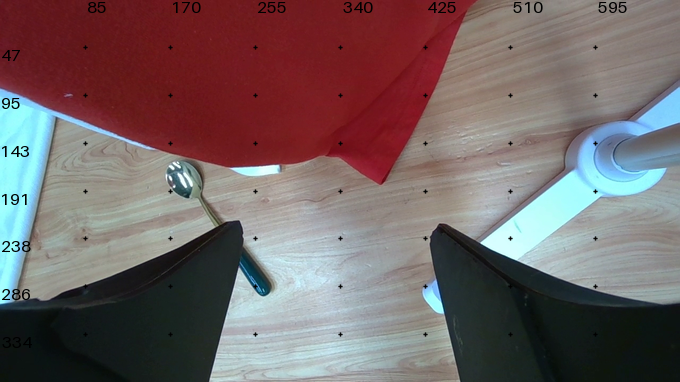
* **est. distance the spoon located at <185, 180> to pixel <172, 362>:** 33 cm
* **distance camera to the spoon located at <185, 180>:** 39 cm
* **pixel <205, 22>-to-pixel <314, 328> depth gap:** 24 cm
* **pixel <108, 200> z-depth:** 44 cm
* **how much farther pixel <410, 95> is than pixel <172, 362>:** 23 cm
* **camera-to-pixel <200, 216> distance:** 40 cm
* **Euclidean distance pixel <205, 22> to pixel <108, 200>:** 42 cm
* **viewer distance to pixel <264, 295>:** 37 cm
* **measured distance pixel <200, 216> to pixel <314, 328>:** 18 cm
